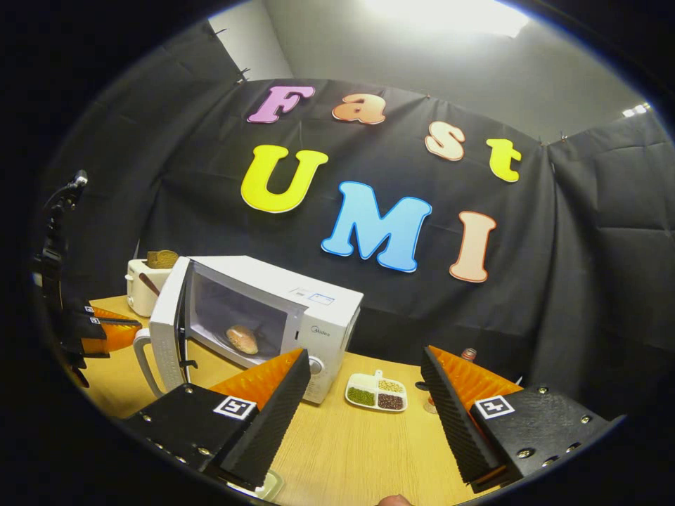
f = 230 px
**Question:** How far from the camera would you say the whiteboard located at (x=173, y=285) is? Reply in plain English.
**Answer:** The camera can't see the whiteboard from here.

